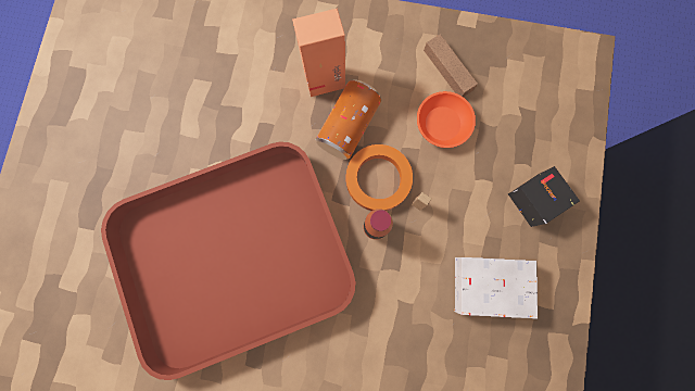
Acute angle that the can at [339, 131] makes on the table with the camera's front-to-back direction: 28 deg
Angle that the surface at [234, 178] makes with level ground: 0 deg
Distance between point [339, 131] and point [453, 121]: 21.4 centimeters
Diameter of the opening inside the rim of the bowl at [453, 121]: 9.3 centimeters
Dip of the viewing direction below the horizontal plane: 81 deg
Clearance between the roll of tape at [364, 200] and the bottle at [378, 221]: 0.6 centimeters
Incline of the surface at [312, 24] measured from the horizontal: 0 deg
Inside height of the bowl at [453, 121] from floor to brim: 2.3 centimeters
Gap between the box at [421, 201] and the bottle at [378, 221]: 5.2 centimeters
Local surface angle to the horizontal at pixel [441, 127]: 0 deg
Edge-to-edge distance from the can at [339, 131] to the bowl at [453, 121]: 6.5 centimeters
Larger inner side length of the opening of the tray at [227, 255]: 33.9 centimeters
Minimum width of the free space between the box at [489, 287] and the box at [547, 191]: 5.9 centimeters
